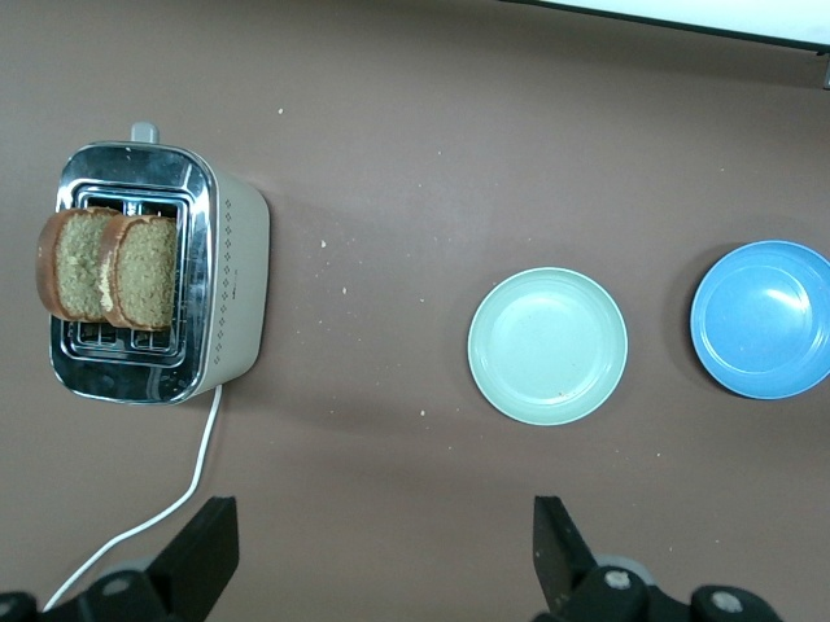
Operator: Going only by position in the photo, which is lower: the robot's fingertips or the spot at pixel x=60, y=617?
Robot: the spot at pixel x=60, y=617
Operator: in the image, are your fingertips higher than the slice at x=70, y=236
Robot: no
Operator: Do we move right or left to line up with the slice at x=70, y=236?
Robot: left
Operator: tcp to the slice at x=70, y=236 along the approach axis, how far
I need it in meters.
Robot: roughly 0.284 meters
